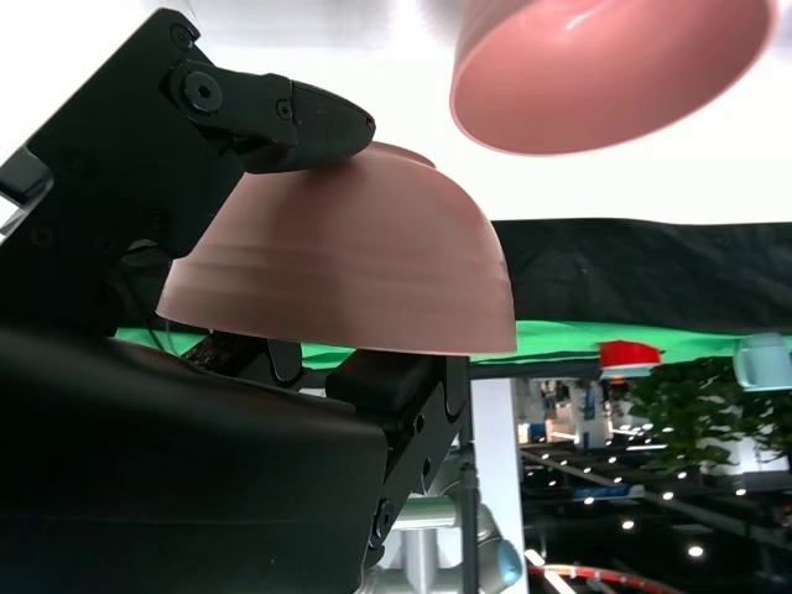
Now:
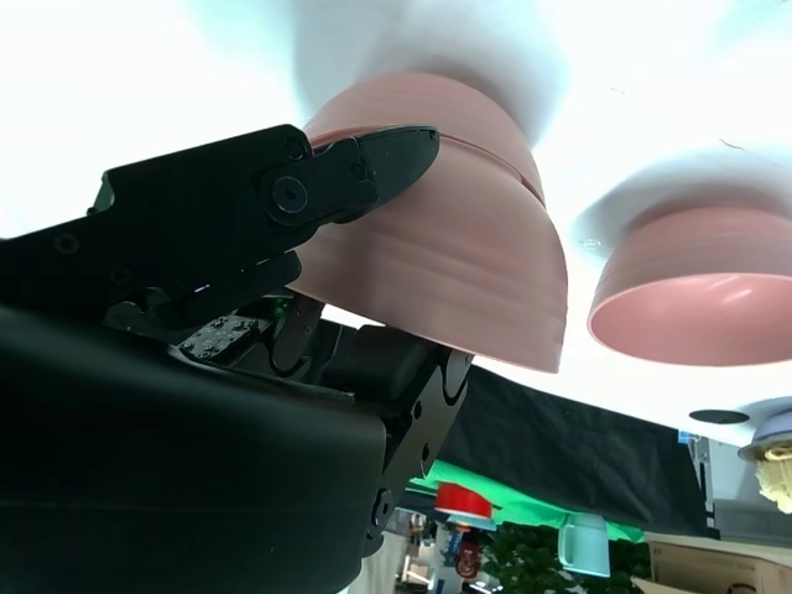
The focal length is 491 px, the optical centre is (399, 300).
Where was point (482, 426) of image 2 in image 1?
[631, 279]
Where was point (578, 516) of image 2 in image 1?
[751, 339]
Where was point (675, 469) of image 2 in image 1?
out of view
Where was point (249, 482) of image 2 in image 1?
on the gripper
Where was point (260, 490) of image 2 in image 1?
on the gripper
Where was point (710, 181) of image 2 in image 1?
out of view
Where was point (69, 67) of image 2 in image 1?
[221, 51]
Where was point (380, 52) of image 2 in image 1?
out of view
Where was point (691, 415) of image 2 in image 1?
out of view
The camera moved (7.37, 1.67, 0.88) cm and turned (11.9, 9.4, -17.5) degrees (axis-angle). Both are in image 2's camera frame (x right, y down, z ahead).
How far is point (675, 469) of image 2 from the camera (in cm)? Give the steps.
Match in image 1: out of view, so can't triangulate
Depth ≈ 80.5 cm
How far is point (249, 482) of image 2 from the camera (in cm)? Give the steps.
Match in image 1: it moves with the camera, so can't triangulate
Depth ≈ 6.8 cm
